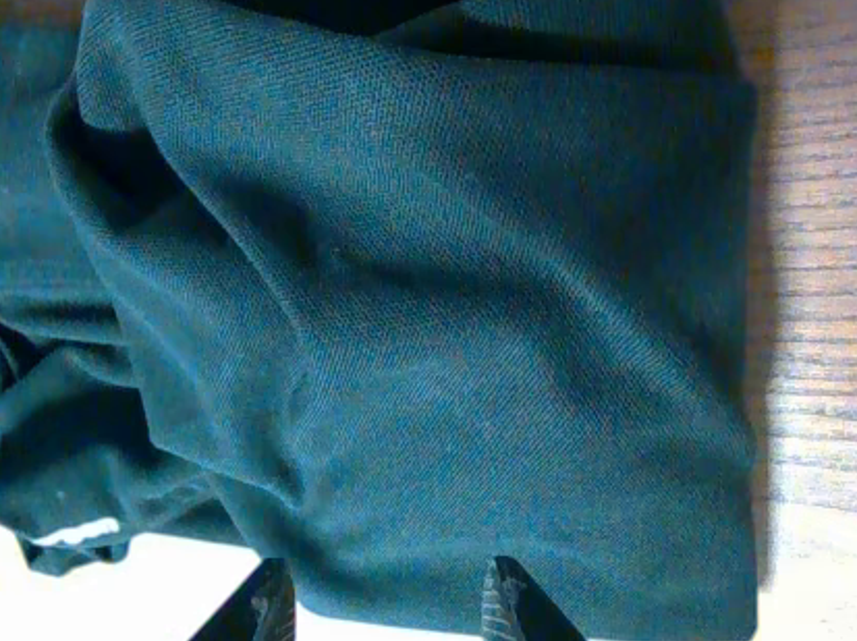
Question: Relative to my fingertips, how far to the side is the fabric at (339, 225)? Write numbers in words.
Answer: Left: twelve millimetres.

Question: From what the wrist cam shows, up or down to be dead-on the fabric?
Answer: Up.

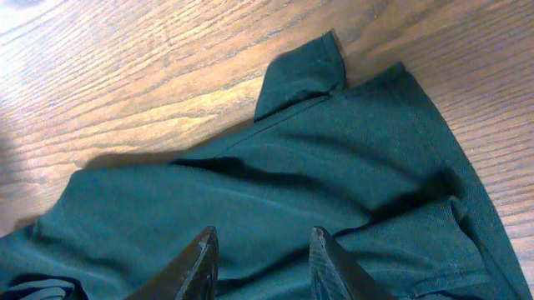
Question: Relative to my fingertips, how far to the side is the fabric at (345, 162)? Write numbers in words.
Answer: Right: sixty-three millimetres.

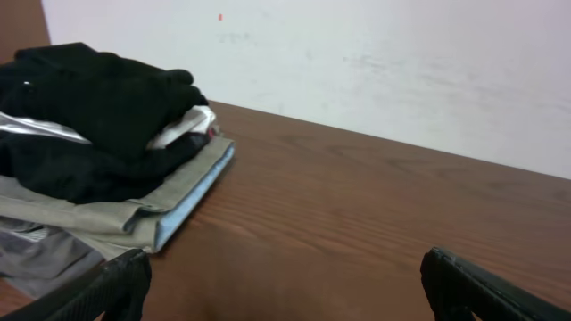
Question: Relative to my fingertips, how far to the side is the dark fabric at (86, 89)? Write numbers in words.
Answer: Left: one hundred ninety-nine millimetres.

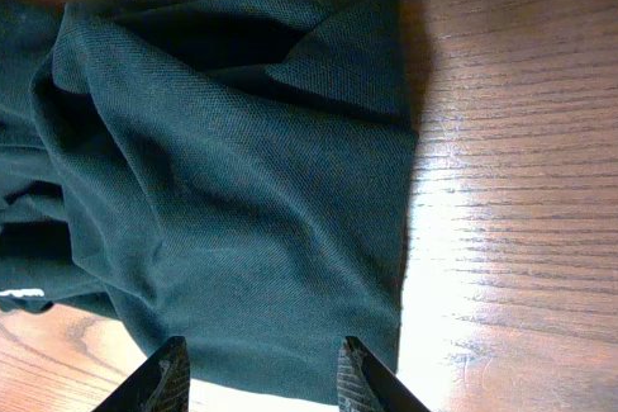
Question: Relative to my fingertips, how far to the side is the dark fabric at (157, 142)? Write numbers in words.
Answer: Left: forty-two millimetres.

